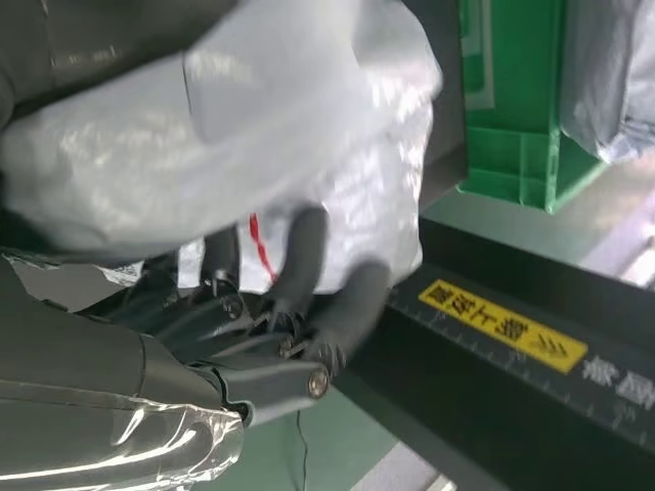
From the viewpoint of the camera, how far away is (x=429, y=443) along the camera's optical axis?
202mm

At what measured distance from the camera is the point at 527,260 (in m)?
0.277

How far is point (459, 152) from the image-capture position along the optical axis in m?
0.503

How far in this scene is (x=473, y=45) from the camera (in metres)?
0.453

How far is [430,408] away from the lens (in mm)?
210

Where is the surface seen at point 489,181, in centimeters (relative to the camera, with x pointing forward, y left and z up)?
(52.0, -18.2, 7.3)

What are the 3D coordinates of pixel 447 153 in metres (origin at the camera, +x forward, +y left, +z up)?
(0.490, -0.128, 0.099)

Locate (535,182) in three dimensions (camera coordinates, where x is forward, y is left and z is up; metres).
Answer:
(0.479, -0.214, 0.065)

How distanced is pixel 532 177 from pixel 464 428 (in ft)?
1.157

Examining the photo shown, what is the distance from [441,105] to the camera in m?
0.458

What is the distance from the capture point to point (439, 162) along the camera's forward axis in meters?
0.485

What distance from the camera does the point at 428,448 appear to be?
20.4 centimetres

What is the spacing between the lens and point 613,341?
0.724ft
